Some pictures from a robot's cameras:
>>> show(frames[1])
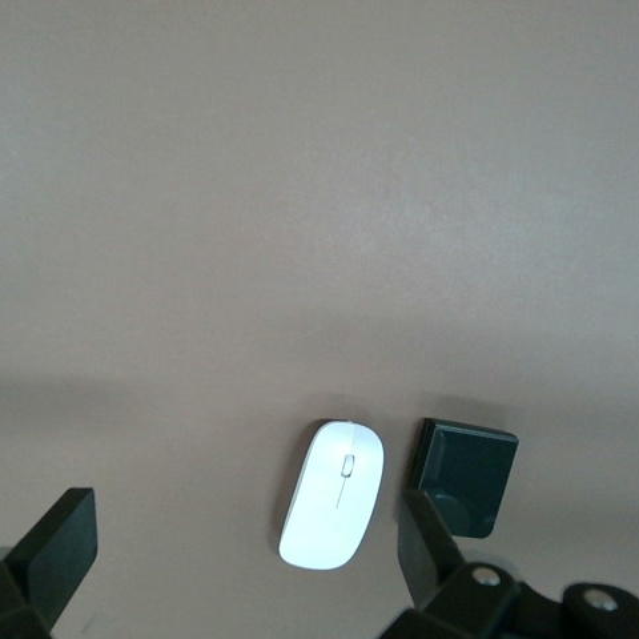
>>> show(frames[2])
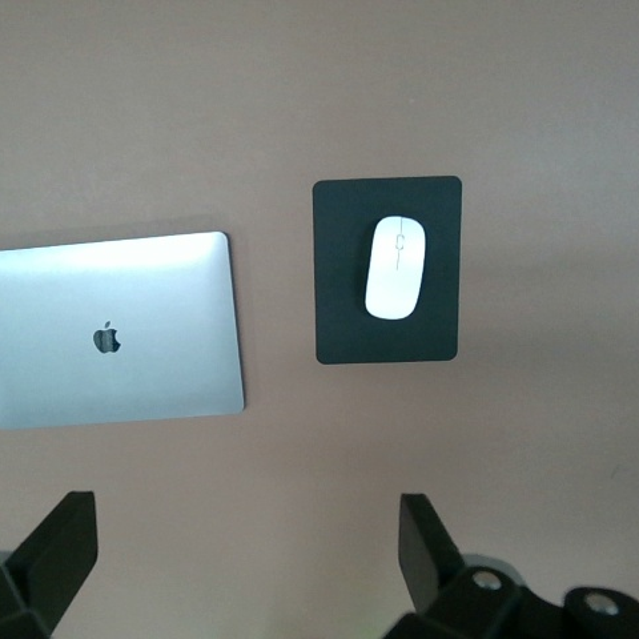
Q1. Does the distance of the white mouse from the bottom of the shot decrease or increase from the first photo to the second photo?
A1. increase

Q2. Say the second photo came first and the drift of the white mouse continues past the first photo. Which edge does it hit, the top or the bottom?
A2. the bottom

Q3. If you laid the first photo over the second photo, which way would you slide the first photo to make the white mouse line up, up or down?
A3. up

